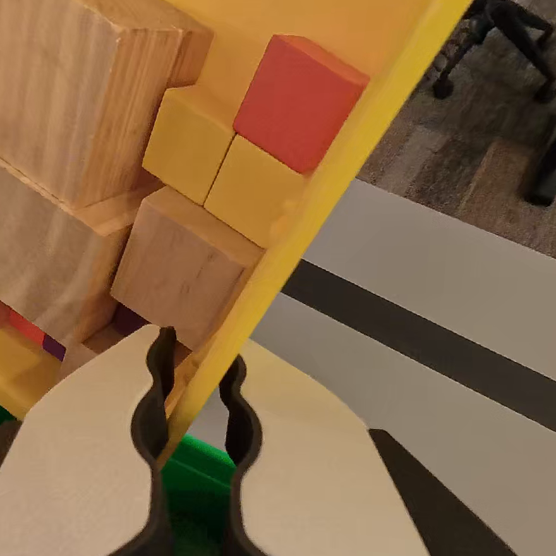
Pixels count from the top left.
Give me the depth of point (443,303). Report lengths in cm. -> Roughly 48.5 cm.
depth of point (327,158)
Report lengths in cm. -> Close to 9.6 cm.
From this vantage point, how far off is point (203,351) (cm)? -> About 15.1 cm.
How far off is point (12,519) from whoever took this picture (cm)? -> Point (12,519) sits about 6.4 cm away.
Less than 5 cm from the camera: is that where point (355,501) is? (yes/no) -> no
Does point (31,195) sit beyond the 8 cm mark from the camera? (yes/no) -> yes
